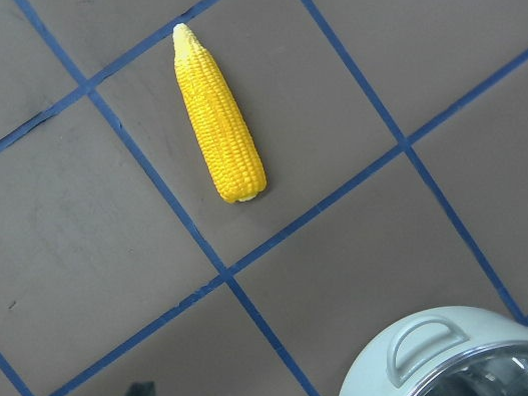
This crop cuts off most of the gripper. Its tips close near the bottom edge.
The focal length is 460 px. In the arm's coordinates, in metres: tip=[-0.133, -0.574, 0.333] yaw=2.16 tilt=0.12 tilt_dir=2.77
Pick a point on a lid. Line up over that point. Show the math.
Lid: pixel (496, 387)
Where the gripper would land: (240, 266)
Error right in the picture ≈ 0.254 m
Error up in the picture ≈ -0.122 m
Picture right, in the arm's axes = (cos(yaw), sin(yaw)) = (cos(2.16), sin(2.16)) = (-0.556, 0.831)
Picture up, in the arm's axes = (-sin(yaw), cos(yaw)) = (-0.831, -0.556)
Move = error right * picture right + error up * picture up = 0.254 * (-0.556, 0.831) + (-0.122) * (-0.831, -0.556) = (-0.040, 0.279) m
New position = tip + move = (-0.133, -0.574) + (-0.040, 0.279) = (-0.173, -0.295) m
Length of the move = sqrt((-0.040)^2 + 0.279^2) = 0.282 m
Already lined up (within 0.02 m)? 0.282 >= 0.02, so no
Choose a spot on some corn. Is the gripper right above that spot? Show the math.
Corn: pixel (224, 137)
Where the gripper would land: (240, 266)
Error right in the picture ≈ -0.015 m
Error up in the picture ≈ 0.128 m
Picture right, in the arm's axes = (cos(yaw), sin(yaw)) = (cos(2.16), sin(2.16)) = (-0.556, 0.831)
Picture up, in the arm's axes = (-sin(yaw), cos(yaw)) = (-0.831, -0.556)
Move = error right * picture right + error up * picture up = -0.015 * (-0.556, 0.831) + 0.128 * (-0.831, -0.556) = (-0.098, -0.084) m
New position = tip + move = (-0.133, -0.574) + (-0.098, -0.084) = (-0.231, -0.658) m
Length of the move = sqrt((-0.098)^2 + (-0.084)^2) = 0.129 m
Lined up (within 0.02 m)? 0.129 >= 0.02, so no
